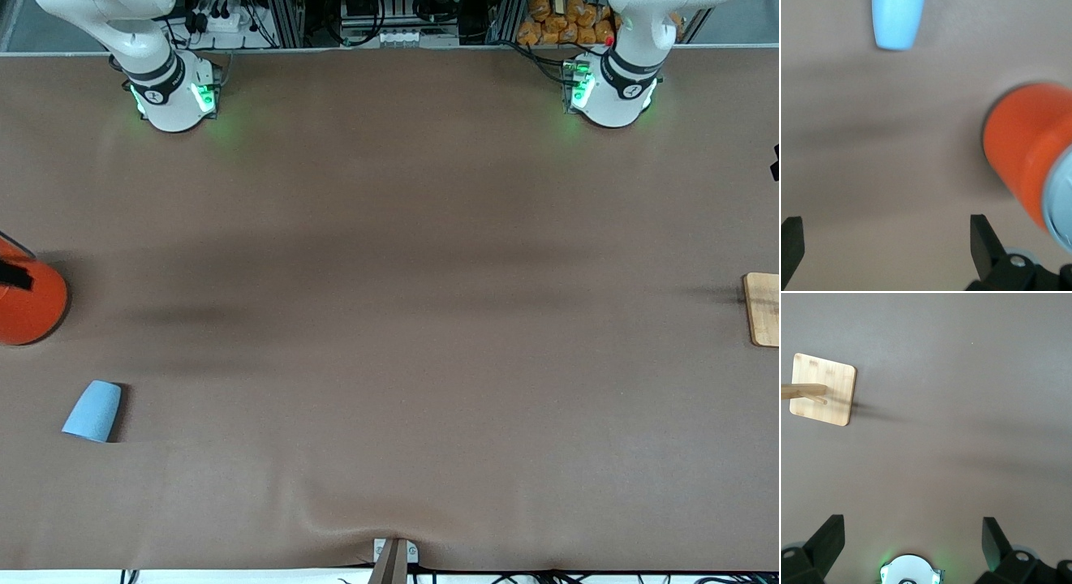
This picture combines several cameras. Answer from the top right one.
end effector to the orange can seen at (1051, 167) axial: 137 mm
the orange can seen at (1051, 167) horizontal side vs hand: Right
